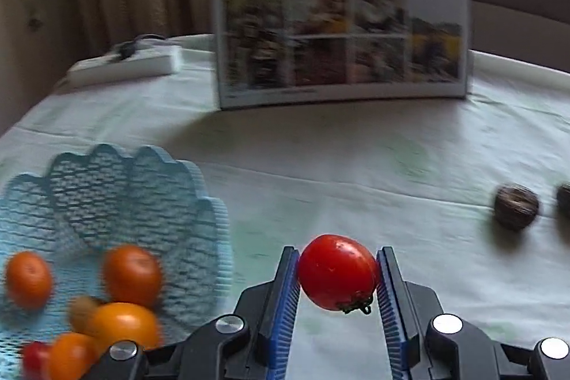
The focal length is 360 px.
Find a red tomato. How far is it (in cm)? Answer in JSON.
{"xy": [337, 271], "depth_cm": 10.5}
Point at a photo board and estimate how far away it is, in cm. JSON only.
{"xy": [342, 45], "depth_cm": 36.1}
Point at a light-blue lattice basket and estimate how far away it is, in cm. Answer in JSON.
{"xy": [165, 189], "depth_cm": 21.2}
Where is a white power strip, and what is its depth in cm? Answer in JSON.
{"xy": [123, 66], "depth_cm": 42.5}
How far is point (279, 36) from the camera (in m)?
0.347
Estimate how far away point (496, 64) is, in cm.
45.4
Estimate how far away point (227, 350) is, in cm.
6.9
